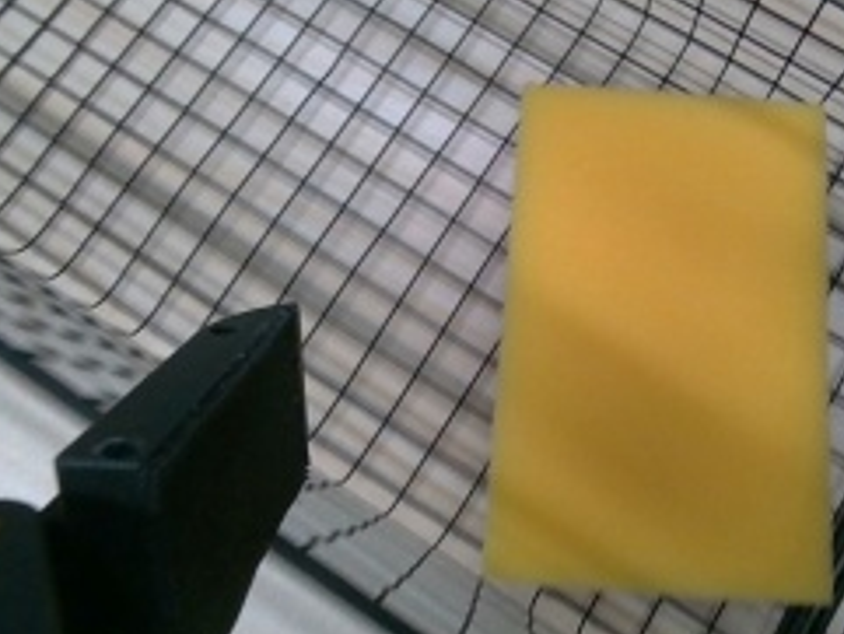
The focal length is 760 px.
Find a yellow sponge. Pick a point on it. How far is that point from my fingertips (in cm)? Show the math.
Where the fingertips would meet: pixel (577, 334), depth ≈ 11.2 cm
Yellow sponge: pixel (670, 345), depth ≈ 15.3 cm
Forward = object depth − fingertip depth = 15.3 − 11.2 = 4.1 cm
Right of the fingertips ≈ 2.2 cm
Down from the fingertips ≈ 0.5 cm
Total distance = √(forward² + right² + down²) = √(4.1² + 2.2² + 0.5²) = 4.7 cm
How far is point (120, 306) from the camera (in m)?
0.194
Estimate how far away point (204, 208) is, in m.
0.199
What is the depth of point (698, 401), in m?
0.151
